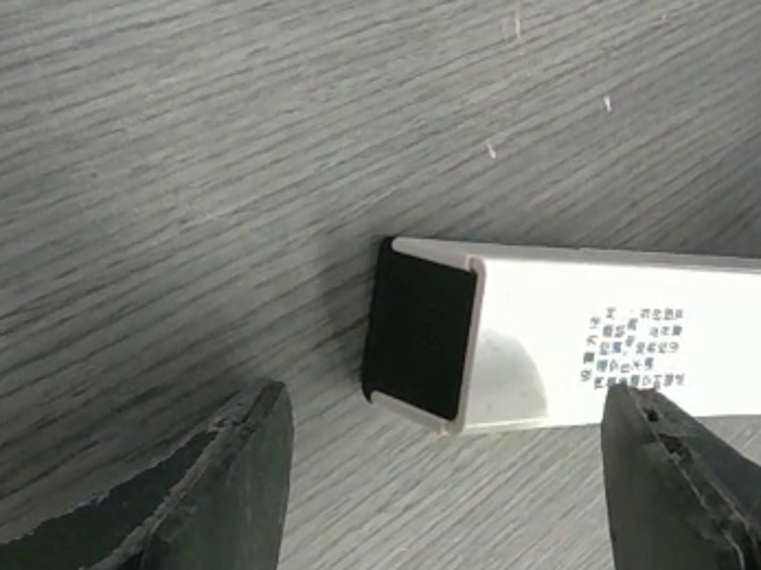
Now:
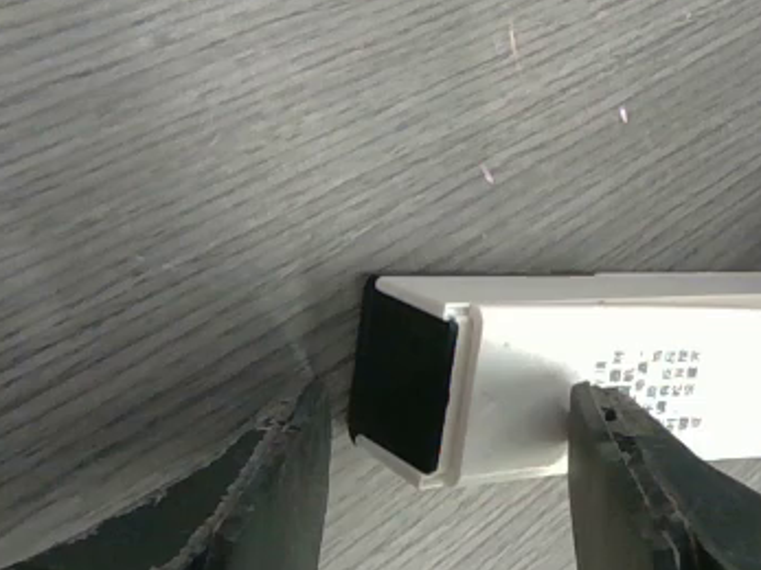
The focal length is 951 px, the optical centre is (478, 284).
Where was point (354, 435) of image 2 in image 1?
[368, 392]
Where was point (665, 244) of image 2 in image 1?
[639, 228]
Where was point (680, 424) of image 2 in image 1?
[666, 380]
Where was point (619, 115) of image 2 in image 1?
[604, 103]
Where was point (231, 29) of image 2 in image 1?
out of view
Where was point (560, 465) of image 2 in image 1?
[560, 422]
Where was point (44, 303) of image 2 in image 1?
[100, 244]
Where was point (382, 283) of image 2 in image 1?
[400, 244]
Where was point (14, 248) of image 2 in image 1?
[76, 188]
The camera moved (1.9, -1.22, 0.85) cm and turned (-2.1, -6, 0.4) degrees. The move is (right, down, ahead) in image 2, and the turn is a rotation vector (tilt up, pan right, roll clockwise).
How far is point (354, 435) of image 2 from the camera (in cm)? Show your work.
In image 1: (368, 392)
Lens distortion: small
Without the rotation = (368, 392) rotated by (2.1, 6, -0.4) degrees = (469, 357)
Parallax in x = 469 - 354 = 115 px
Pixels from centre = 469 - 478 = -9 px
Depth = (focal length * move right - pixels from centre * move ahead) / parallax = (951 * 1.9 - (-9) * 0.85) / 115 = (1806.9 - (-7.65)) / 115 = 1814.55 / 115 = 15.8 cm
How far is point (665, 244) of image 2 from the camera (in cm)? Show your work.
In image 1: (639, 228)
Lens distortion: small
Without the rotation = (639, 228) rotated by (2.1, 6, -0.4) degrees = (744, 190)
Parallax in x = 744 - 665 = 79 px
Pixels from centre = 744 - 478 = 266 px
Depth = (focal length * move right - pixels from centre * move ahead) / parallax = (951 * 1.9 - 266 * 0.85) / 79 = (1806.9 - 226.1) / 79 = 1580.8 / 79 = 20.0 cm
